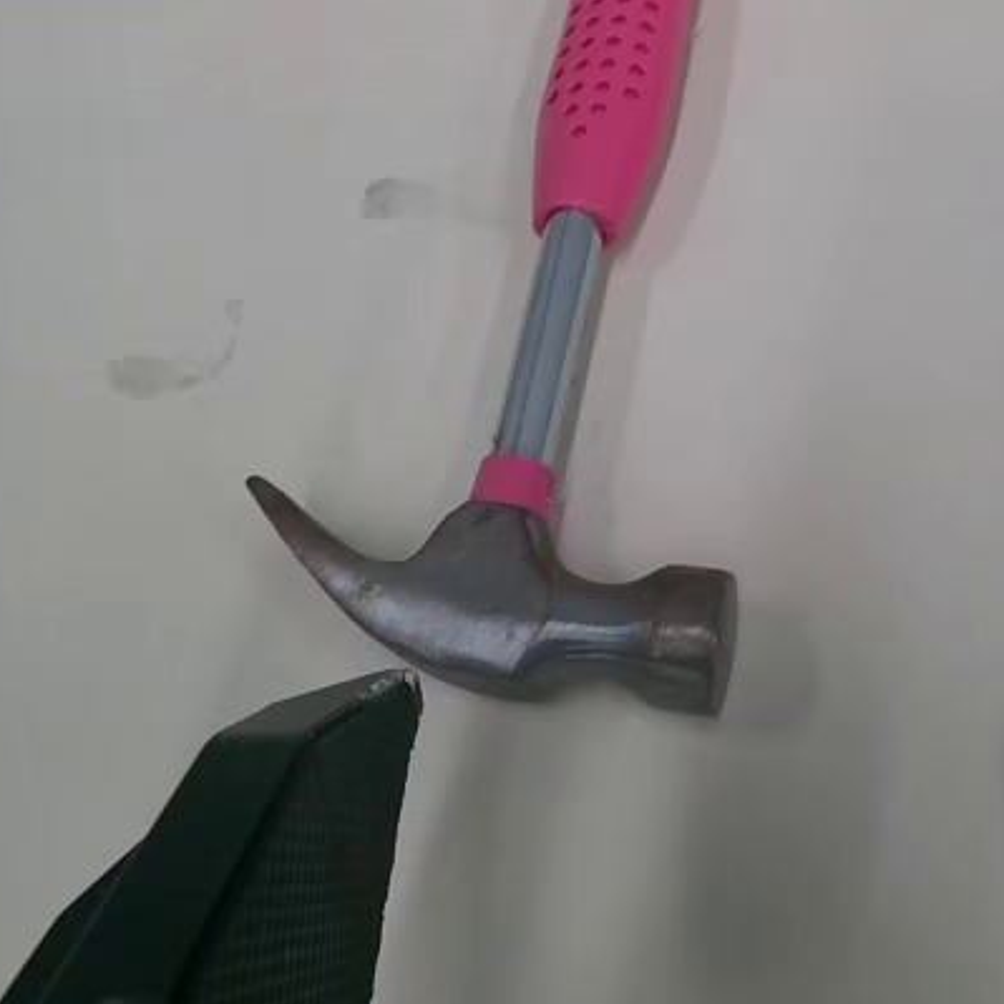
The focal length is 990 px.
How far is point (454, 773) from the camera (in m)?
0.145
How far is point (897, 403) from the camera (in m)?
0.155
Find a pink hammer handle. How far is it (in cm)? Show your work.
Pixel: (610, 96)
Endpoints: (545, 99), (671, 126)
Apparent size = √((671 - 545)² + (126 - 99)²) = 129 px
Real size ≈ 2.1 cm
Distance = focal length · real size / apparent size = 990 · 2.1 / 129 = 16.1 cm
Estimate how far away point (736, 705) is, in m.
0.142
